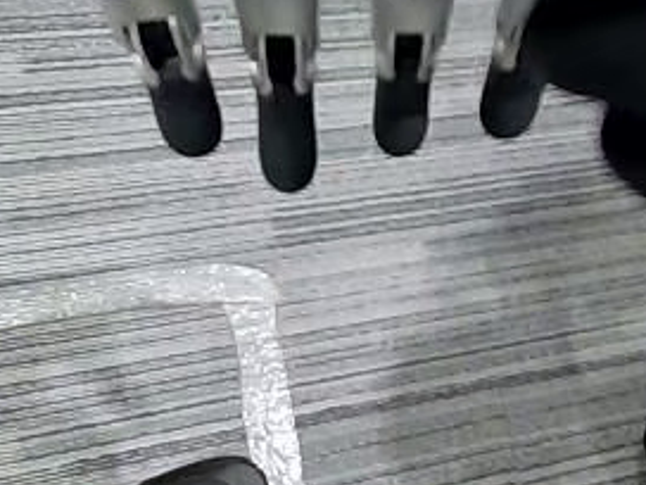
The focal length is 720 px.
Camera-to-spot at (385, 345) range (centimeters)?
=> 57.9 centimeters
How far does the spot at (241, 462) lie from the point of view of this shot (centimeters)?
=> 53.6 centimeters
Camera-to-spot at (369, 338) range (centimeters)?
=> 57.8 centimeters
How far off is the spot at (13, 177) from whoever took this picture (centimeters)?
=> 55.9 centimeters
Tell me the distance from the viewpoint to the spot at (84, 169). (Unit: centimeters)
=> 56.9 centimeters
